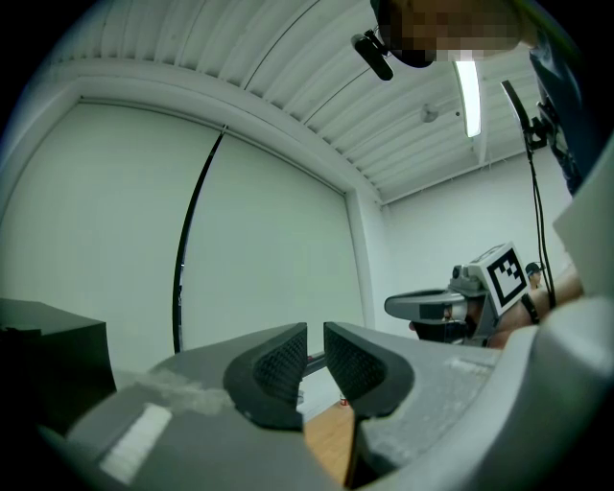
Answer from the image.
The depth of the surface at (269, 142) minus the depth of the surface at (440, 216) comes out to -0.64 metres.
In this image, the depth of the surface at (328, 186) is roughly 1.89 metres.
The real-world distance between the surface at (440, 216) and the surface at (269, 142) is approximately 2.76 metres.
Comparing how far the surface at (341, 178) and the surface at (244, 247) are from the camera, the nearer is the surface at (244, 247).
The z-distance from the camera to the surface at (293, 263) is 1.23 metres.
